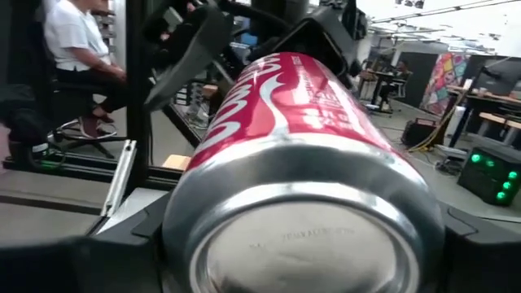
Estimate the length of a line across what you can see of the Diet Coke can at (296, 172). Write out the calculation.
Physical span ≈ 5.4 cm
Opposite edges: (186, 172), (418, 172)
Span in the image = 418 - 186 = 232 px
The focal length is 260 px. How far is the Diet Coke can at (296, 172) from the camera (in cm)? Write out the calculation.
Distance = focal length * physical span / span in the image = 260 * 5.4 / 232 = 6.1 cm
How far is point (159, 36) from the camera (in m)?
0.193
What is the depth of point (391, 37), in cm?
410.6
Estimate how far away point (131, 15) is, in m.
0.457
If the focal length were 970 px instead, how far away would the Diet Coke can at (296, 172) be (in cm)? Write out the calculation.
Distance = focal length * physical span / span in the image = 970 * 5.4 / 232 = 22.6 cm
